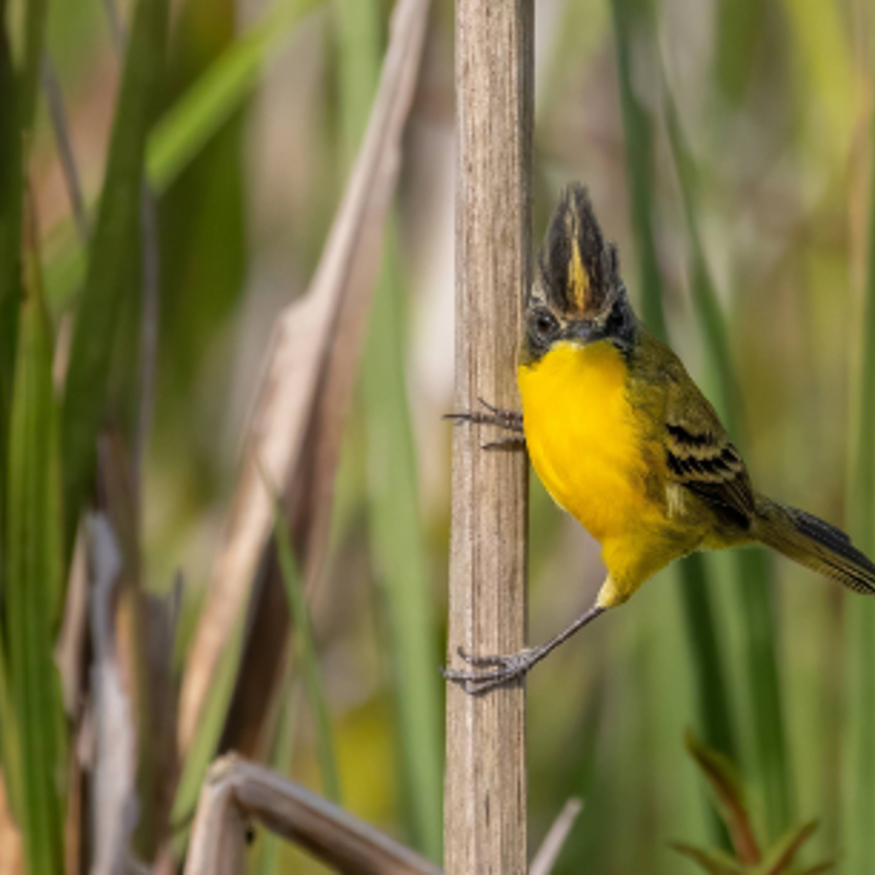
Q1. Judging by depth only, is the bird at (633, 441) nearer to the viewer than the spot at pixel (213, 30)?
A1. yes

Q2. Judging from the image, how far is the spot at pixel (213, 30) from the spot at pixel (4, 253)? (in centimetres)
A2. Somewhere around 23.8 centimetres.

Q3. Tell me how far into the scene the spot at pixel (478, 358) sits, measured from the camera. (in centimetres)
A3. About 34.8 centimetres.

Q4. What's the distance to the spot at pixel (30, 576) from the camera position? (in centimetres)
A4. That's 36.1 centimetres.

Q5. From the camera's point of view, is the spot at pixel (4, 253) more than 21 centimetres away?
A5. yes

